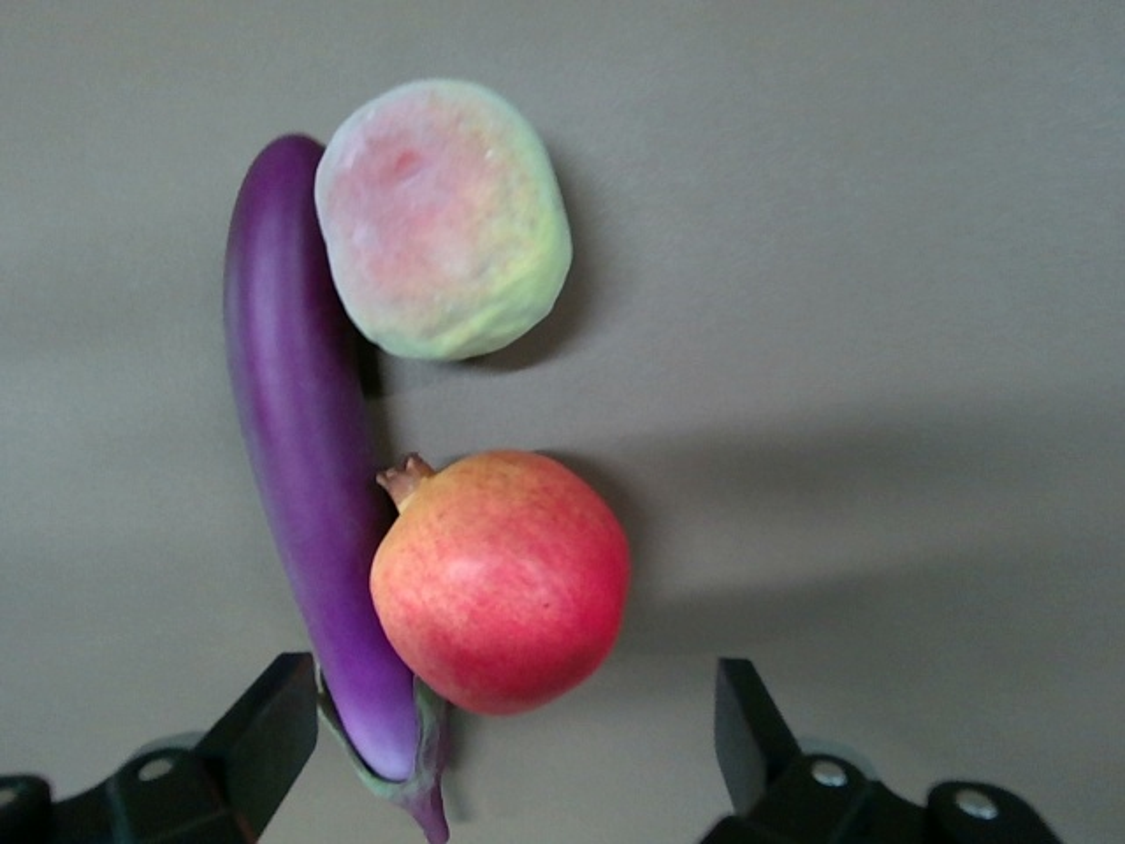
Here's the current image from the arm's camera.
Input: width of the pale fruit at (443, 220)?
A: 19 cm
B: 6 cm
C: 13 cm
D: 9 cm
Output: B: 6 cm
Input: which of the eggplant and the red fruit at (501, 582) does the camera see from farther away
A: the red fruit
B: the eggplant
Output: B: the eggplant
